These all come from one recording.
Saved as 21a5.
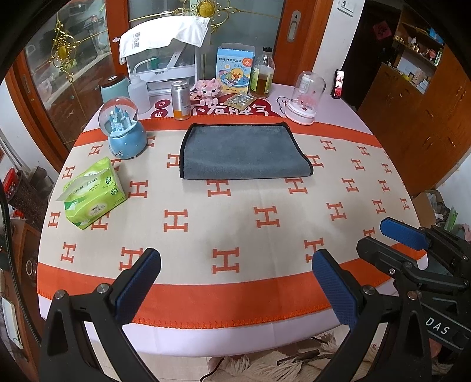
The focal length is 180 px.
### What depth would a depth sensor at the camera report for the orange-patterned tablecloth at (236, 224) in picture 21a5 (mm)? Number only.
340

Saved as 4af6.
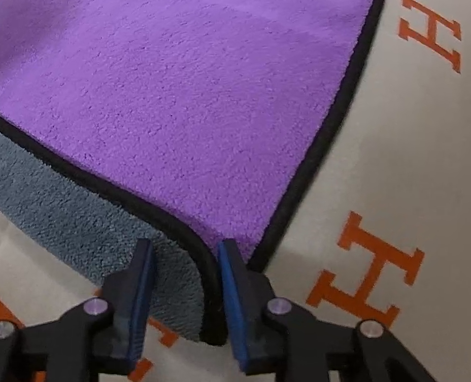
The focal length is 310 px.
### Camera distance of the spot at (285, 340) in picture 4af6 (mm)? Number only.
71

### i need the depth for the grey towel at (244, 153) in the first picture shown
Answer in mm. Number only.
420

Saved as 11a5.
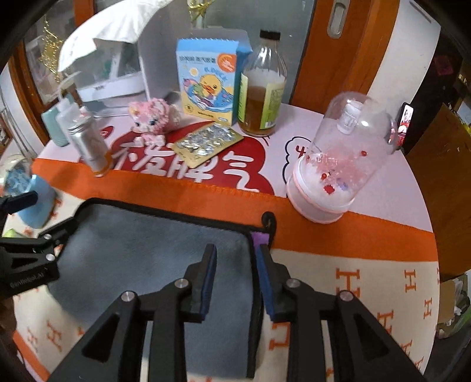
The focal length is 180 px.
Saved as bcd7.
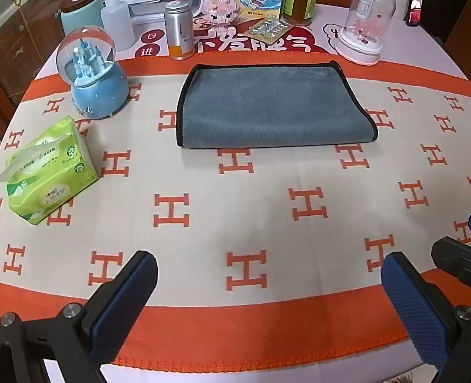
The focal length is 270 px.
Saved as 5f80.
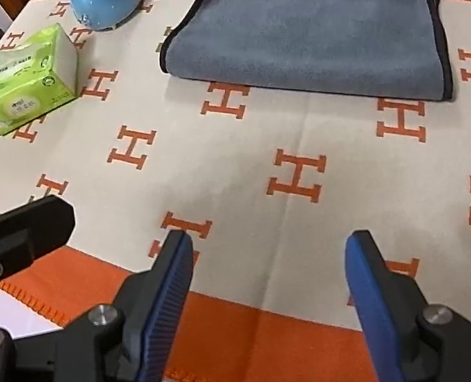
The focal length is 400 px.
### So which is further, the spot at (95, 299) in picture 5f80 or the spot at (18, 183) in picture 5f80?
spot at (18, 183) in picture 5f80

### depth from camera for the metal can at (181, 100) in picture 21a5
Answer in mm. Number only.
428

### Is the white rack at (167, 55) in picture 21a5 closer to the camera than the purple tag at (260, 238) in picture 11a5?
No

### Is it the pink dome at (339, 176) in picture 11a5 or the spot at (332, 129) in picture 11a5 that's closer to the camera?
spot at (332, 129) in picture 11a5

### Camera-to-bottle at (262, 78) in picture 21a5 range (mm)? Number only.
517

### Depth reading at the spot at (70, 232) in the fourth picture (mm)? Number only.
320

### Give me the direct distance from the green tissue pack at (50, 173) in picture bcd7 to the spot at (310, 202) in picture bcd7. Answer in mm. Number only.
347

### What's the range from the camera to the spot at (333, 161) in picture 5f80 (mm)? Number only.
338

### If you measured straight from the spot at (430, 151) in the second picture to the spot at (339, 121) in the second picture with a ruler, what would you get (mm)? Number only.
54

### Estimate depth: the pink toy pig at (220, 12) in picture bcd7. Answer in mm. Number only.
472

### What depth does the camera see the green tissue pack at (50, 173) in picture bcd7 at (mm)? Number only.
291

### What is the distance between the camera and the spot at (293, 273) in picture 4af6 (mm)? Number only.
134

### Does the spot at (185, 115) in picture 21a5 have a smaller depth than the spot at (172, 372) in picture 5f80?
No

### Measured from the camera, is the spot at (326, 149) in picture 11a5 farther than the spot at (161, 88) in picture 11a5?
No

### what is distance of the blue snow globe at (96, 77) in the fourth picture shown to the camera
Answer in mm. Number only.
351

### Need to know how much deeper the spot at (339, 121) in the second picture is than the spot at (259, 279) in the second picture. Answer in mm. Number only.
42

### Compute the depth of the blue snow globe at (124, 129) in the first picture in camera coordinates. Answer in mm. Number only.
340

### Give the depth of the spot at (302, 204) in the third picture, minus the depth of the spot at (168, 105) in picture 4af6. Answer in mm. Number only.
92

